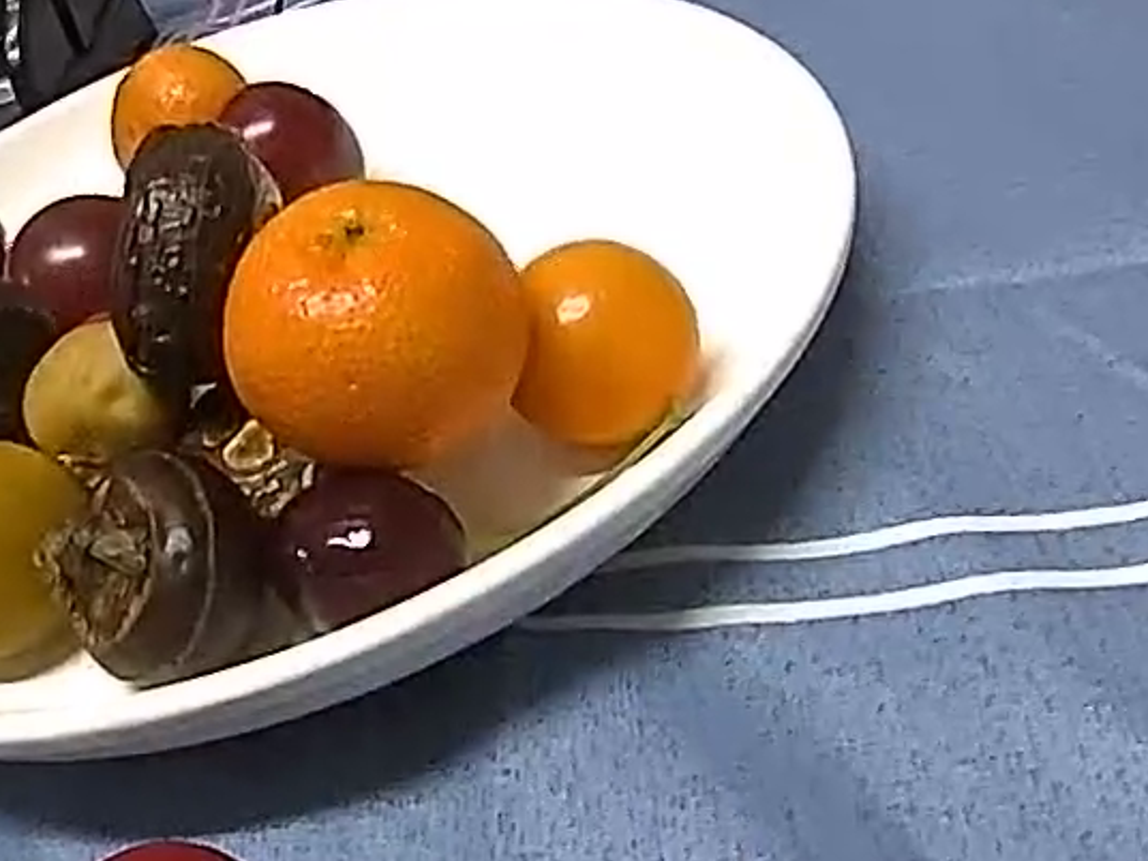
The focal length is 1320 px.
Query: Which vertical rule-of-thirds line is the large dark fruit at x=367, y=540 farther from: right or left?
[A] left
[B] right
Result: B
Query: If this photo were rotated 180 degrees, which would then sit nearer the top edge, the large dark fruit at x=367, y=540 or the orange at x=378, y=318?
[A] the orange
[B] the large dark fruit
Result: B
